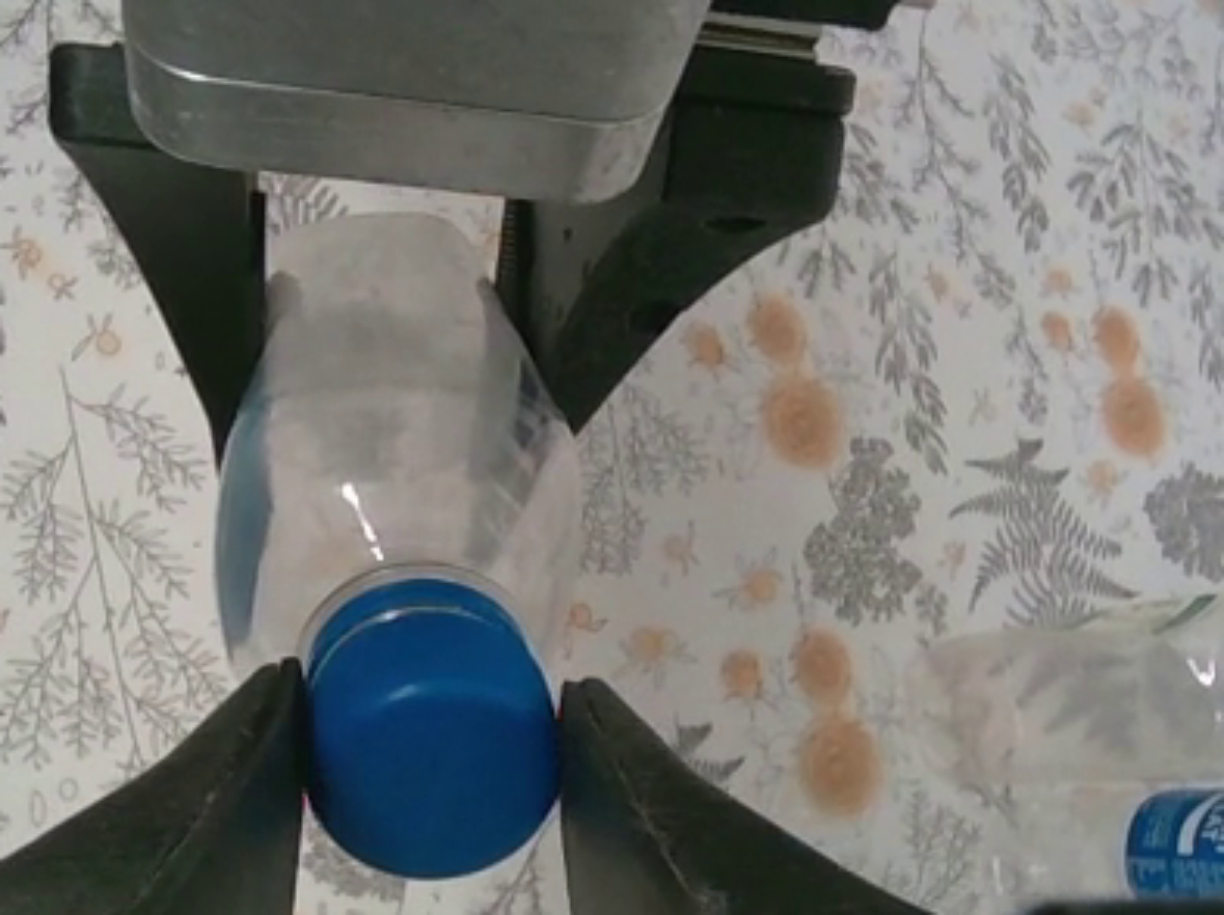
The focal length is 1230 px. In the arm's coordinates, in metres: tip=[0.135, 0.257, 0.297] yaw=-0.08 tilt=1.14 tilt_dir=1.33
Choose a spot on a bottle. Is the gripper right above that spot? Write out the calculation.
Bottle: pixel (400, 455)
Going straight down, the gripper lands at: (430, 700)
Error right in the image ≈ -0.001 m
Error up in the image ≈ 0.034 m
Image right, in the arm's axes = (cos(yaw), sin(yaw)) = (cos(-0.08), sin(-0.08)) = (0.997, -0.080)
Image up, in the arm's axes = (-sin(yaw), cos(yaw)) = (0.080, 0.997)
Move = error right · image right + error up · image up = -0.001 · (0.997, -0.080) + 0.034 · (0.080, 0.997) = (0.002, 0.034) m
Goal = tip + move = (0.135, 0.257) + (0.002, 0.034) = (0.137, 0.291) m
Length of the move = √(0.002² + 0.034²) = 0.034 m
Lined up (within 0.02 m)? 0.034 ≥ 0.02, so no
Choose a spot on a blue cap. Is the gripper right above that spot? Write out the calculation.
Blue cap: pixel (428, 695)
Going straight down, the gripper lands at: (430, 700)
Error right in the image ≈ -0.006 m
Error up in the image ≈ -0.001 m
Image right, in the arm's axes = (cos(yaw), sin(yaw)) = (cos(-0.08), sin(-0.08)) = (0.997, -0.080)
Image up, in the arm's axes = (-sin(yaw), cos(yaw)) = (0.080, 0.997)
Move = error right · image right + error up · image up = -0.006 · (0.997, -0.080) + (-0.001) · (0.080, 0.997) = (-0.006, -0.001) m
Goal = tip + move = (0.135, 0.257) + (-0.006, -0.001) = (0.129, 0.256) m
Length of the move = √((-0.006)² + (-0.001)²) = 0.006 m
Lined up (within 0.02 m)? 0.006 < 0.02, so yes
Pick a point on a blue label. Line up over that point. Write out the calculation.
Blue label: pixel (1191, 835)
Going straight down, the gripper lands at: (430, 700)
Error right in the image ≈ 0.347 m
Error up in the image ≈ -0.013 m
Image right, in the arm's axes = (cos(yaw), sin(yaw)) = (cos(-0.08), sin(-0.08)) = (0.997, -0.080)
Image up, in the arm's axes = (-sin(yaw), cos(yaw)) = (0.080, 0.997)
Move = error right · image right + error up · image up = 0.347 · (0.997, -0.080) + (-0.013) · (0.080, 0.997) = (0.345, -0.041) m
Goal = tip + move = (0.135, 0.257) + (0.345, -0.041) = (0.480, 0.216) m
Length of the move = √(0.345² + (-0.041)²) = 0.347 m
Lined up before moving (within 0.02 m)? 0.347 ≥ 0.02, so no
